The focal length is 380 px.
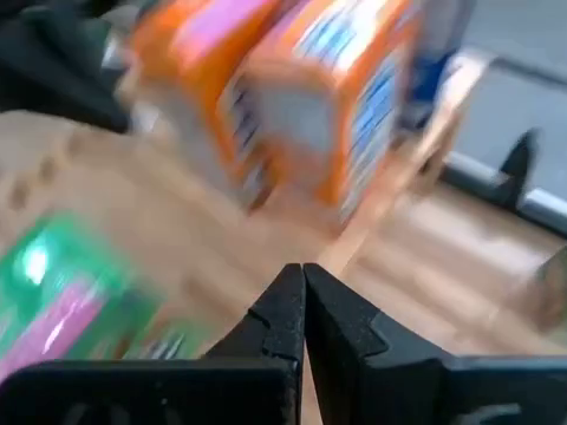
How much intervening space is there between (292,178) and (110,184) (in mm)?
150

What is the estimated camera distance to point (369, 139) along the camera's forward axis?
0.193 m

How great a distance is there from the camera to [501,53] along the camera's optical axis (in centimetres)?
169.6

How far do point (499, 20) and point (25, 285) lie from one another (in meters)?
2.168

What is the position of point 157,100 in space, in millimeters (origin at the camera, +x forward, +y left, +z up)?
(189, 63, 56)

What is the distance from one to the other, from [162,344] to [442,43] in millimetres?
225

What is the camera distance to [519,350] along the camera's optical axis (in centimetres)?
35.0

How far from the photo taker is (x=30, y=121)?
0.565m

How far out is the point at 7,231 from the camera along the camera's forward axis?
266 mm

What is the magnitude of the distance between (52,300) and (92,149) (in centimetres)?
12.3

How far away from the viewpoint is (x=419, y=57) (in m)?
0.217

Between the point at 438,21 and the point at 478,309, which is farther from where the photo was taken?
the point at 478,309

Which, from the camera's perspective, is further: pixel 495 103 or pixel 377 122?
pixel 495 103

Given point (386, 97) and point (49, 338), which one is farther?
point (49, 338)

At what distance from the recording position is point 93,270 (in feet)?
0.789

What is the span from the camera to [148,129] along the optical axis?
0.300 metres

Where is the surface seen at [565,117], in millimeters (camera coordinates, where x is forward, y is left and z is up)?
(1494, -1075, 364)
